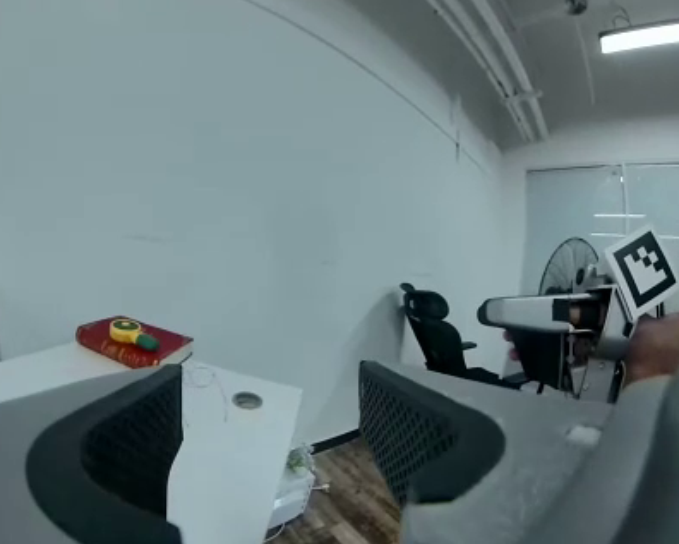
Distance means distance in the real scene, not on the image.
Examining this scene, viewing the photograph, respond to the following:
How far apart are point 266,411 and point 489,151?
3.285m

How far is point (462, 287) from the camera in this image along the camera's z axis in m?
2.337

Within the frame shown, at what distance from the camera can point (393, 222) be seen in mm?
1541

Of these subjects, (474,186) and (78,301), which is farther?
(474,186)

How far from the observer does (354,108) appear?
124.1cm

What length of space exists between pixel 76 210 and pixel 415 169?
5.944 feet

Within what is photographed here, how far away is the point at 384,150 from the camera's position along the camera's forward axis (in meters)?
1.434

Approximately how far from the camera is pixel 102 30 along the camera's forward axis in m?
0.411

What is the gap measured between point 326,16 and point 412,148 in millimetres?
972

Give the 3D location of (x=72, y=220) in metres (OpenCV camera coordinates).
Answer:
(-0.792, -0.133, 0.513)

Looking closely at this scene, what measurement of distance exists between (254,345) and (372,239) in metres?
0.822

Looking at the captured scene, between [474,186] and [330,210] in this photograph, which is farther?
[474,186]

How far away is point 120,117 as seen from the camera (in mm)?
549

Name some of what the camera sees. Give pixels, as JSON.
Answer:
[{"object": "glasses", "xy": [201, 380]}]

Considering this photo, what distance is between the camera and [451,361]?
134.4 centimetres

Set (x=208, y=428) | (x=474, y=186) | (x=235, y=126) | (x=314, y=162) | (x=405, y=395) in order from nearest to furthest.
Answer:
1. (x=405, y=395)
2. (x=208, y=428)
3. (x=235, y=126)
4. (x=314, y=162)
5. (x=474, y=186)

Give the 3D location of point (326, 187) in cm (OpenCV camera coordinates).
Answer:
(-5.2, -38.9, 117.0)

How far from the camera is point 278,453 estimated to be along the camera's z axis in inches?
16.02
